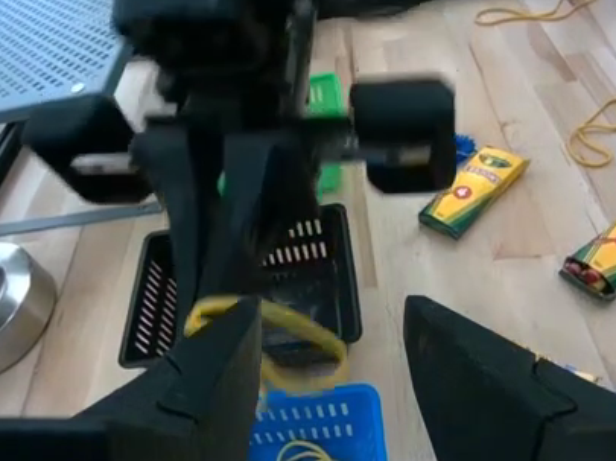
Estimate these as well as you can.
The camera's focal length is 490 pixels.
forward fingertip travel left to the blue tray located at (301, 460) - 13.3 cm
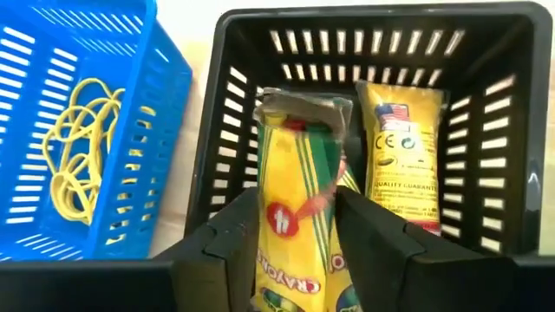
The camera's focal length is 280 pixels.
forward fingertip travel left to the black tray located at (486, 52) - 1.1 cm
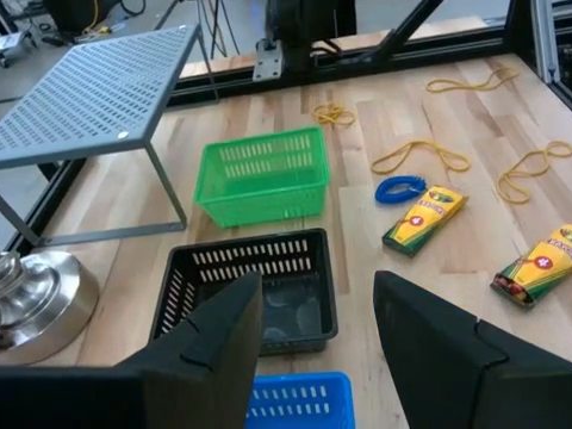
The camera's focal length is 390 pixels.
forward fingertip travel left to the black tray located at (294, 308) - 22.4 cm
